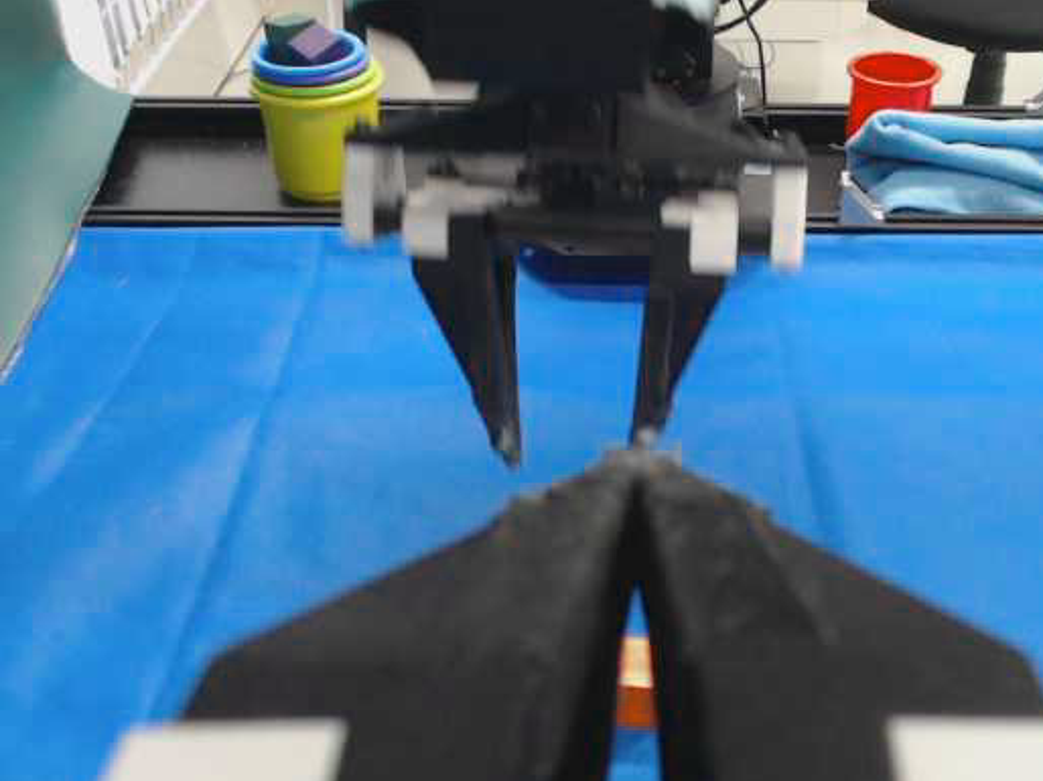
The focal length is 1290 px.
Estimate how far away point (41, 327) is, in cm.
58.9
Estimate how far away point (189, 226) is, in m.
0.674
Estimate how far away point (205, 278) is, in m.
0.628
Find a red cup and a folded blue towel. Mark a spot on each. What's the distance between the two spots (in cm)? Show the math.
Red cup: at (891, 90), depth ≈ 69.1 cm
Folded blue towel: at (968, 155), depth ≈ 66.4 cm
Difference across the image ≈ 5.3 cm
Depth difference = 69.1 - 66.4 = 2.7 cm
Total distance = √(difference across the image² + depth difference²) = √(5.3² + 2.7²) = 5.9 cm
